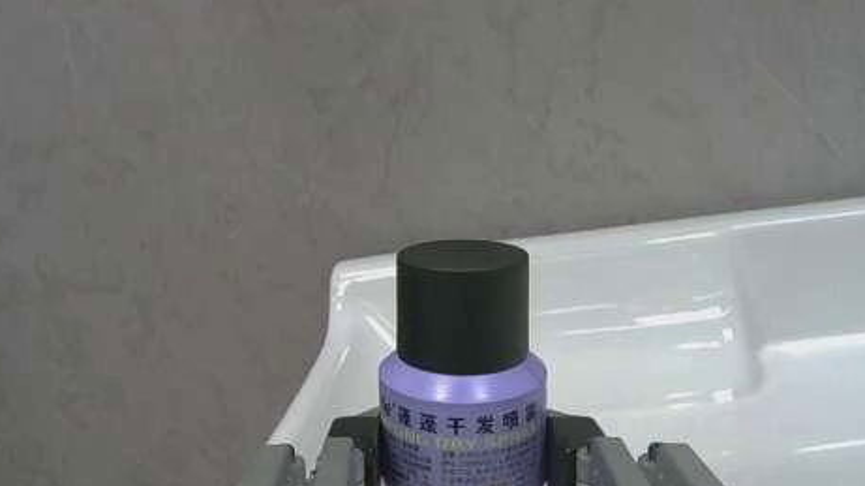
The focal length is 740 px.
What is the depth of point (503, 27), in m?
0.401
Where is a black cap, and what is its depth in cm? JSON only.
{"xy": [462, 289], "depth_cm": 17.7}
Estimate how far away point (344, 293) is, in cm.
40.7
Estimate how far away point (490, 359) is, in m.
0.181
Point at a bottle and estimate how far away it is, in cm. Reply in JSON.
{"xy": [462, 383], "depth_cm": 17.9}
